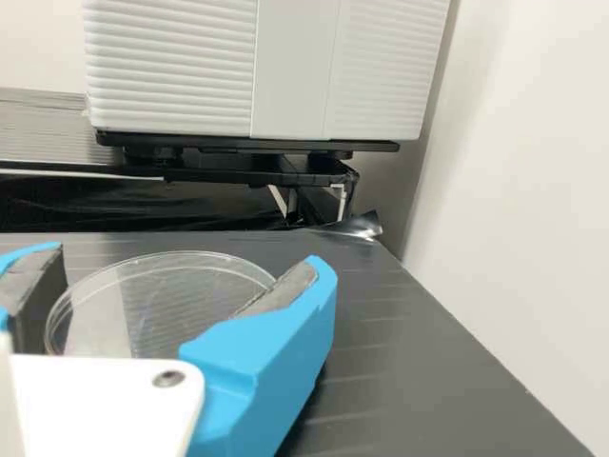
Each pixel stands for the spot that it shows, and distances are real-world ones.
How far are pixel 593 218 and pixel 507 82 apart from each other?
5.53 inches

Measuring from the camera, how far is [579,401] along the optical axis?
324 mm

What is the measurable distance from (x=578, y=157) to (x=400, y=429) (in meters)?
0.27

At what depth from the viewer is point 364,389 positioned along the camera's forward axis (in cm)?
16.0

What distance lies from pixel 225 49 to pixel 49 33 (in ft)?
2.83

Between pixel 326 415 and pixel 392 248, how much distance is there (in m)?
0.44

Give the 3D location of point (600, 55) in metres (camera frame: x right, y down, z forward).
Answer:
(0.204, -0.118, 0.294)

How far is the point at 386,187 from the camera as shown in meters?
0.58

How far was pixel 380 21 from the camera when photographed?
1.300 feet

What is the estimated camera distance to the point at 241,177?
0.44 meters

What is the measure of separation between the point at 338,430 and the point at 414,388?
3.8cm

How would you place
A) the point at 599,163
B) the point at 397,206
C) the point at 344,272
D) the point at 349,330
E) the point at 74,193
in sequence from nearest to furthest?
the point at 349,330 < the point at 344,272 < the point at 599,163 < the point at 397,206 < the point at 74,193

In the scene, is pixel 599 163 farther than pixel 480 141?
No

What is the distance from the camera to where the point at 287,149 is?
429mm

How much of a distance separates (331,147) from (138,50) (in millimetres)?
200

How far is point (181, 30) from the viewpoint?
1.106 ft

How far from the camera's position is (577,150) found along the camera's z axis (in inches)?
12.44

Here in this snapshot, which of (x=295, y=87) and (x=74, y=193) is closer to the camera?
(x=295, y=87)

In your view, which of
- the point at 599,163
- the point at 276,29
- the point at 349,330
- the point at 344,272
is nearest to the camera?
the point at 349,330

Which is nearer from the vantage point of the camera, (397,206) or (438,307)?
(438,307)

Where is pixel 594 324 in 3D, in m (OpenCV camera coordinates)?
(0.209, 0.070, 0.310)

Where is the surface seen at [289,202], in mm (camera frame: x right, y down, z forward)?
(-26, -46, 781)

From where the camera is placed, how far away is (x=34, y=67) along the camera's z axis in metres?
1.00
